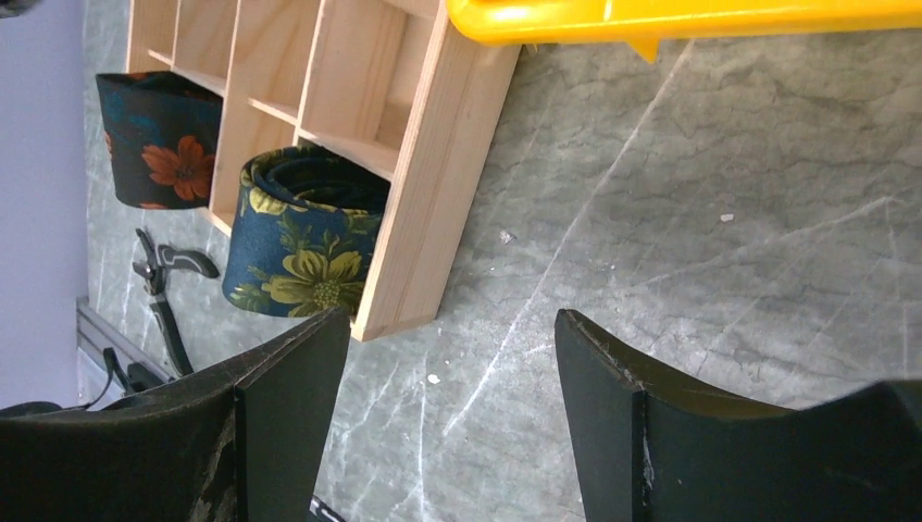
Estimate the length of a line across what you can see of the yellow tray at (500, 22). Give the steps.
Real span ≈ 11.3 cm
Edge pixels: (459, 30), (847, 30)
Span in the image = 847 − 459 = 388 px
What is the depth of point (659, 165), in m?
0.190
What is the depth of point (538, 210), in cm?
22.3
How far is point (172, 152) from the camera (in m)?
0.280
